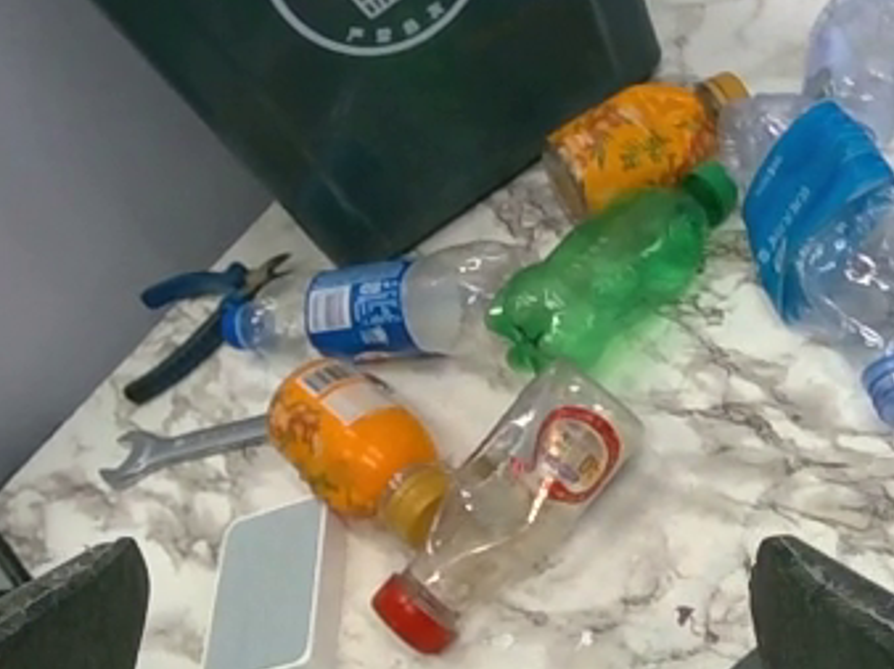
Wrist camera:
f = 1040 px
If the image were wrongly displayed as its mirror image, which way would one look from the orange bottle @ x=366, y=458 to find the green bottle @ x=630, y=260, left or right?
left
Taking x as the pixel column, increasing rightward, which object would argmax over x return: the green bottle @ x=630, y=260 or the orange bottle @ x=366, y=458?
the green bottle
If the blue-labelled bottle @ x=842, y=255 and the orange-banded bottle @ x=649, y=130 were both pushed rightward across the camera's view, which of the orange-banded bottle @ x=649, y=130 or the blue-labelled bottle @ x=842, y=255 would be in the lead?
the blue-labelled bottle
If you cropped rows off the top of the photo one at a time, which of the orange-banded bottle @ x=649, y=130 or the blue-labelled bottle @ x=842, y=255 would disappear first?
the orange-banded bottle
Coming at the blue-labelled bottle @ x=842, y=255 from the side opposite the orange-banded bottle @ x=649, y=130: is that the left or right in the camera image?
right
